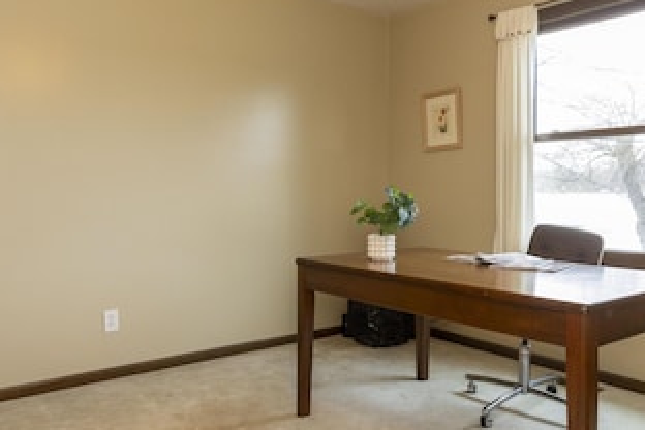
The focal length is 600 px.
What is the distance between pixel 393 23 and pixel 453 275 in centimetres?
290

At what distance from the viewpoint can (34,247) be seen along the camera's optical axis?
3.32 meters

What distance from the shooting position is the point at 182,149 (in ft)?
12.3

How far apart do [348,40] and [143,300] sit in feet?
7.64

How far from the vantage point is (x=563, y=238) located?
112 inches

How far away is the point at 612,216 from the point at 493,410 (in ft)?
4.23

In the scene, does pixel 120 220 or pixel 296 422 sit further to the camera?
pixel 120 220

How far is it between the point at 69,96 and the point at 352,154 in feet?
6.39

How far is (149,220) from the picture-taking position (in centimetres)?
366

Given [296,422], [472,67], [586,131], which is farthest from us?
[472,67]

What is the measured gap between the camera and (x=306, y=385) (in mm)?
2845

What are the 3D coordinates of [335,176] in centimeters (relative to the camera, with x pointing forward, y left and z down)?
(441, -11, -29)

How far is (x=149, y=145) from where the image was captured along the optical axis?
3.64 meters

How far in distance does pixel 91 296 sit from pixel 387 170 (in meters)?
2.28

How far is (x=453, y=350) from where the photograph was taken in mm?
3952

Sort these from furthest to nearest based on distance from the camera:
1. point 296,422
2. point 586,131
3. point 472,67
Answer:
point 472,67 → point 586,131 → point 296,422

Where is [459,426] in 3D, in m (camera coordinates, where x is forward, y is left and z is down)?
(2.69, -0.63, 0.95)

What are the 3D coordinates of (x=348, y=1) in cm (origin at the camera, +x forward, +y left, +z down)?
(429, -20, -156)

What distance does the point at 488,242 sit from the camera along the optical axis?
12.6ft

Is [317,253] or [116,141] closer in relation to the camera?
[116,141]

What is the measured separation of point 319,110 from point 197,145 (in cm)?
96

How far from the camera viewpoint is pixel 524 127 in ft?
11.5

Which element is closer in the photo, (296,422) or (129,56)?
(296,422)
